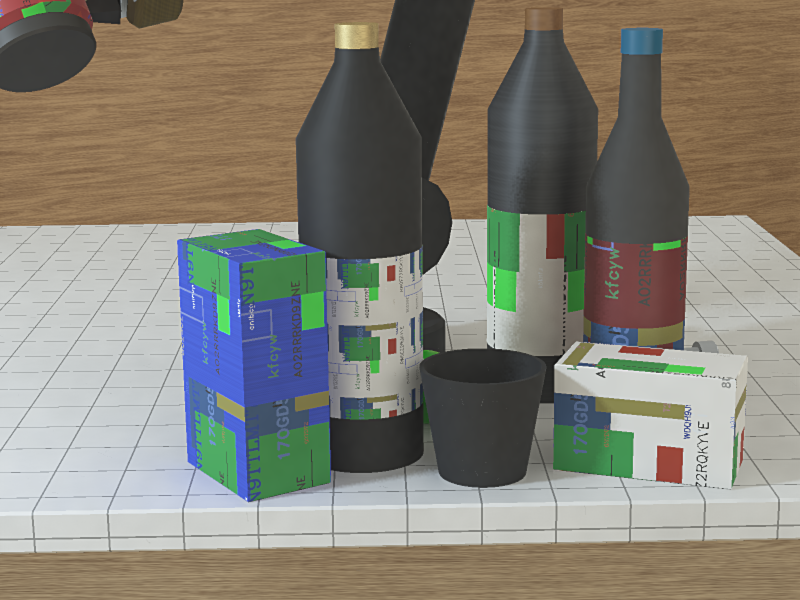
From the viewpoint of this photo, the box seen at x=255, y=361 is 100 cm away.
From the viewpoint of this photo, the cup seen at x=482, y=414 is 102 cm away.
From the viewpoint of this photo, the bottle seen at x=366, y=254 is 103 cm away.
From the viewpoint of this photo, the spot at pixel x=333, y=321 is 105 cm away.
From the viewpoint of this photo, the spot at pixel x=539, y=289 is 120 cm away.
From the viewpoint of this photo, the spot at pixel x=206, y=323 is 104 cm away.
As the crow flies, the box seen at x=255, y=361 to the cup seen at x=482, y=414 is 16 cm.
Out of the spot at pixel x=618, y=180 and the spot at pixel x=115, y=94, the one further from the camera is the spot at pixel x=115, y=94.
